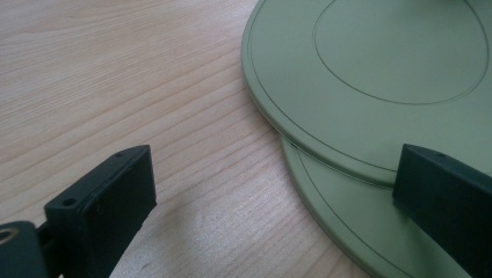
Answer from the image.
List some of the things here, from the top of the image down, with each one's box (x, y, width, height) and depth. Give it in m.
- green round placemat: [241, 0, 251, 188], 0.124 m
- green round placemat: [282, 138, 187, 140], 0.095 m

